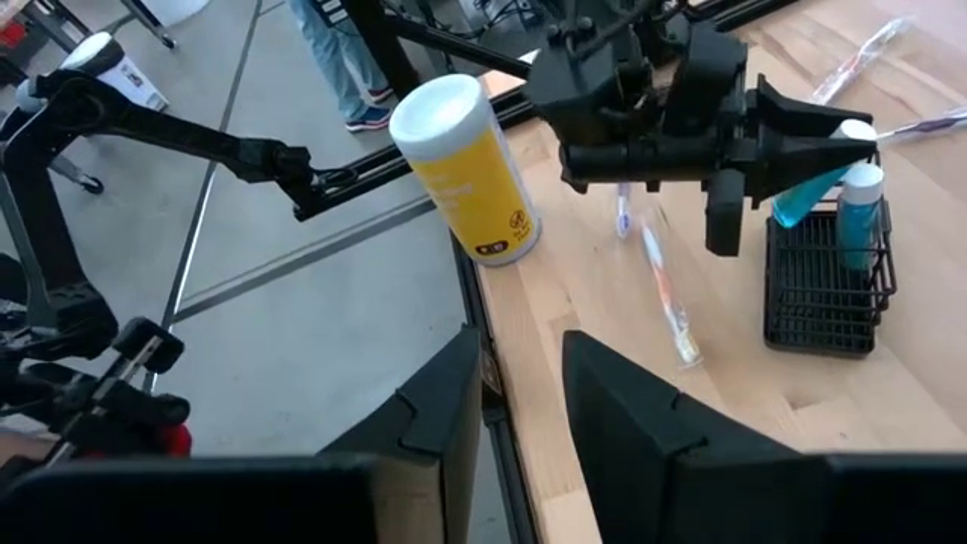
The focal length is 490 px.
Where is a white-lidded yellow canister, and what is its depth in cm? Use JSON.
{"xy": [461, 166], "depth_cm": 50.0}
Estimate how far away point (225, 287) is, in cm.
228.2
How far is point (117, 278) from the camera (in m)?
2.73
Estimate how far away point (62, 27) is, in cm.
370.6
